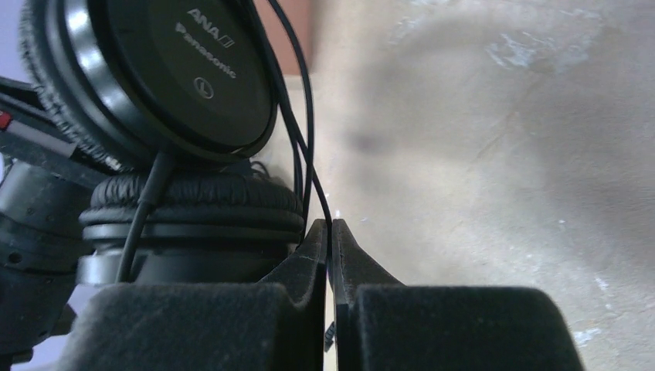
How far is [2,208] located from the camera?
0.577 feet

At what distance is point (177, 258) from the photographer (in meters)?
0.12

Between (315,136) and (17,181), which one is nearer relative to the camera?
(17,181)

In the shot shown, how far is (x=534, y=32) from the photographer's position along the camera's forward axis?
14.5cm

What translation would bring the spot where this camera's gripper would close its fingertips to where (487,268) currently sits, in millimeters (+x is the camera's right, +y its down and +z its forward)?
(84, 26, 29)

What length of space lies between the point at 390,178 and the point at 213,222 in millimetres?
143

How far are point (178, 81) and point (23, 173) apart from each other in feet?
0.42

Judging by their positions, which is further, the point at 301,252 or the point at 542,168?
the point at 542,168

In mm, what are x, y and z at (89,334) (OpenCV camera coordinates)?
(-23, 13, 31)

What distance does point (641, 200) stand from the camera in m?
0.12

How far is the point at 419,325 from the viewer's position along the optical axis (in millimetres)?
31

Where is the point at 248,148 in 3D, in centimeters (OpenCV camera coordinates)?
(-3.6, -1.8, 14.0)

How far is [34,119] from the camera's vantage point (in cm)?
17.0

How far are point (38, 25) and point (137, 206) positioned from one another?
0.208ft

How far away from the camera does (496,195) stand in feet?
0.56

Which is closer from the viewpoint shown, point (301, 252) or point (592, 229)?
point (301, 252)

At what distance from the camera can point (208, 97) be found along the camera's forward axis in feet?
0.41

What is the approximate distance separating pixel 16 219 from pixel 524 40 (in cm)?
27.0

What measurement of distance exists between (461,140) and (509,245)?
60mm

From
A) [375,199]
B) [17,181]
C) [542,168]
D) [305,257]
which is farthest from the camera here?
[375,199]

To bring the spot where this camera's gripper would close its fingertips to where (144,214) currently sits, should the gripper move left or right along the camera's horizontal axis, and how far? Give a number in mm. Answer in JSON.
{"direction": "left", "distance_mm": 62}

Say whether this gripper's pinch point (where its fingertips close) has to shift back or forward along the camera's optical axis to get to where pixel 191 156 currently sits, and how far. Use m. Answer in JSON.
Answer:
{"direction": "back", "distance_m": 0.028}

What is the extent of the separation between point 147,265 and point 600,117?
17.7 centimetres

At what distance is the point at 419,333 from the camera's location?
0.102 feet

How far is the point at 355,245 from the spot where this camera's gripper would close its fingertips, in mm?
38

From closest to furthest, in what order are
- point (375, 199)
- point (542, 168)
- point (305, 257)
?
point (305, 257) → point (542, 168) → point (375, 199)

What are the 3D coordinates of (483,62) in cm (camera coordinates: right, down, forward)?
(7.5, -6.4, 16.6)
